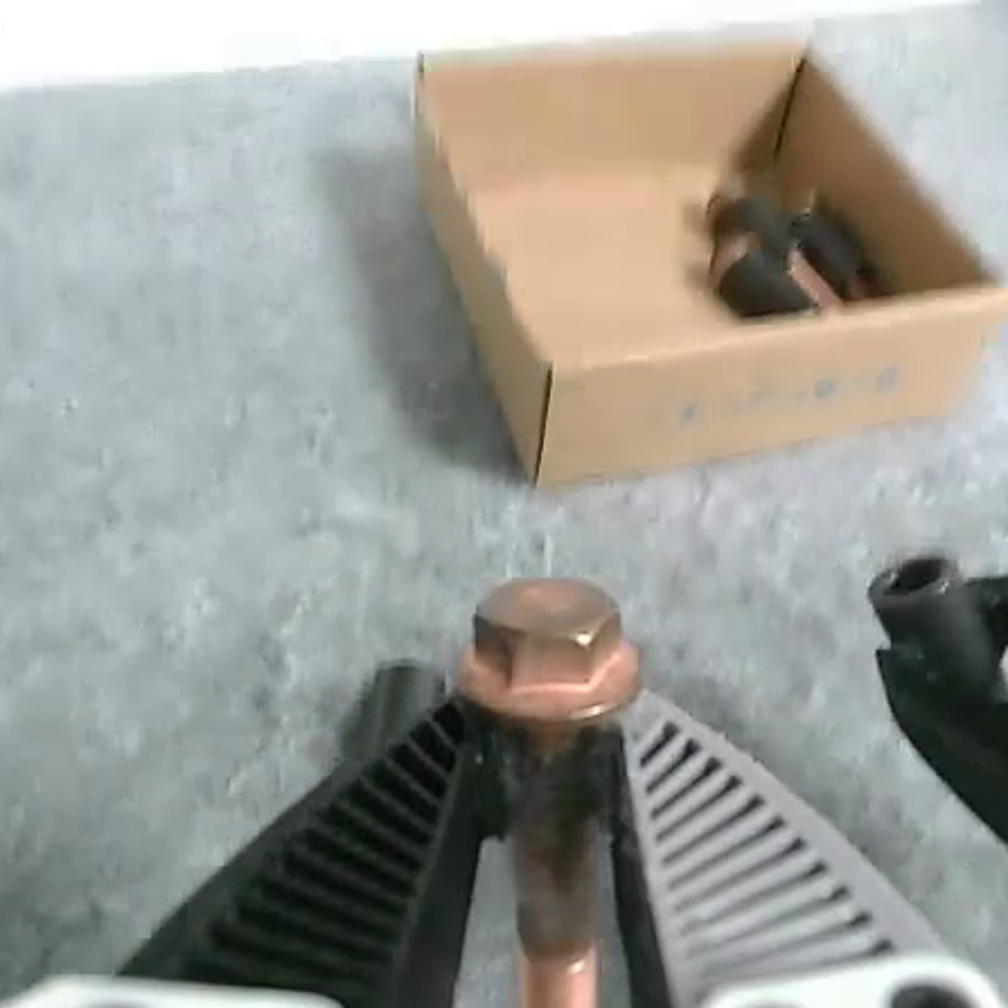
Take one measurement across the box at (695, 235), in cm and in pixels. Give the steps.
Real span ≈ 16.0 cm
Edge pixels: (455, 278), (926, 195)
Span in pixels = √((926 - 455)² + (278 - 195)²) = 478 px
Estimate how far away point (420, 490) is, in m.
0.301
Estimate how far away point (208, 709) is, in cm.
25.1
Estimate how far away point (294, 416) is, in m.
0.313
